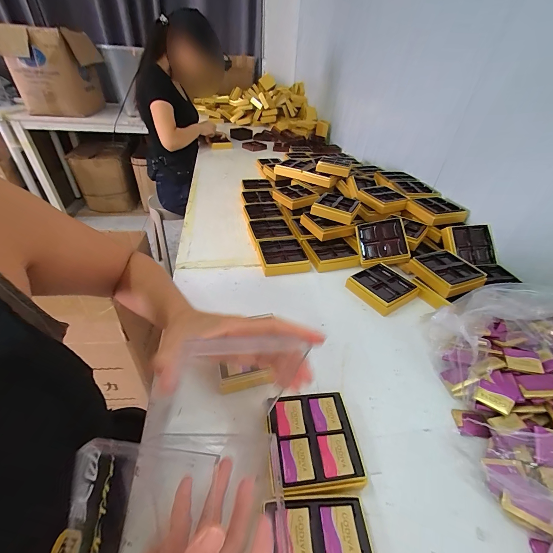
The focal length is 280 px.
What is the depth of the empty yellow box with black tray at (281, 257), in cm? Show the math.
Opposite edges: (259, 257), (308, 257)
True size ≈ 10.8 cm
Size in the image = 308 - 259 = 49 px
Depth = focal length × true size / size in the image = 280 × 10.8 / 49 = 61.7 cm
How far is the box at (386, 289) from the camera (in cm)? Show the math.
Opposite edges: (345, 283), (418, 290)
True size ≈ 14.3 cm
Size in the image = √((418 - 345)² + (290 - 283)²) = 73 px
Depth = focal length × true size / size in the image = 280 × 14.3 / 73 = 54.8 cm
